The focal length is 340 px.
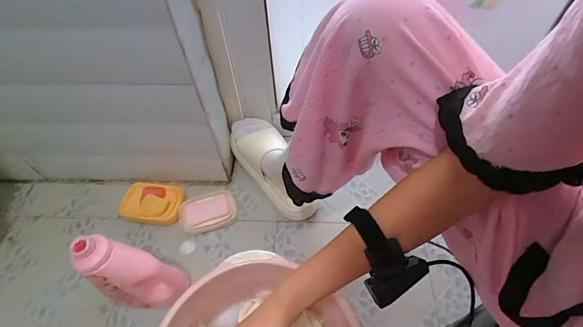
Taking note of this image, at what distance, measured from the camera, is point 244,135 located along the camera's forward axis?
75.2cm

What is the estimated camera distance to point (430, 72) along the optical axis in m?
0.327

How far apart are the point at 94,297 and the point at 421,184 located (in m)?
0.666

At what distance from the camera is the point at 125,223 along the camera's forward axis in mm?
757

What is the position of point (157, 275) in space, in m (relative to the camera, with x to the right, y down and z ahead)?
(-0.226, 0.190, 0.565)

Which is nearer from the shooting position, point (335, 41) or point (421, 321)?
point (335, 41)

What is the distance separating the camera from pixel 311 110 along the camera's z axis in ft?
1.396

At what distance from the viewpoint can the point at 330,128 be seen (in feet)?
1.520

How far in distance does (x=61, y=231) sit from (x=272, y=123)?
53.2 cm

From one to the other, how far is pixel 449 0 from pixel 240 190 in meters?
0.556

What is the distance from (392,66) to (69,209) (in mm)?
778

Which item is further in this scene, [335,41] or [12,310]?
[12,310]

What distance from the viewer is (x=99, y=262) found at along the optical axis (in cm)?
50.1

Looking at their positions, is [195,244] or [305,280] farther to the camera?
[195,244]

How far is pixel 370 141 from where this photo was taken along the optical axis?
0.421 m

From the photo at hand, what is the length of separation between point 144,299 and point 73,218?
0.315 metres

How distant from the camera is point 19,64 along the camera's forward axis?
567mm

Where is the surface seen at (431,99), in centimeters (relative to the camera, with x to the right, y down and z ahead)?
(14.1, -6.5, 33.6)

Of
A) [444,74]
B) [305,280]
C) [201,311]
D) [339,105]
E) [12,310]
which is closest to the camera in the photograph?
[444,74]

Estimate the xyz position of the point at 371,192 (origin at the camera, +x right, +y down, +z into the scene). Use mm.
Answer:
(179, 65, 753)

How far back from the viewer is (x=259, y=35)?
0.610 m

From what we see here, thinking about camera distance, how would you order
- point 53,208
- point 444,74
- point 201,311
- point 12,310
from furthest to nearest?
point 53,208, point 12,310, point 201,311, point 444,74

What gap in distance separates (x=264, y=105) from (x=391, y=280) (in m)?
0.513
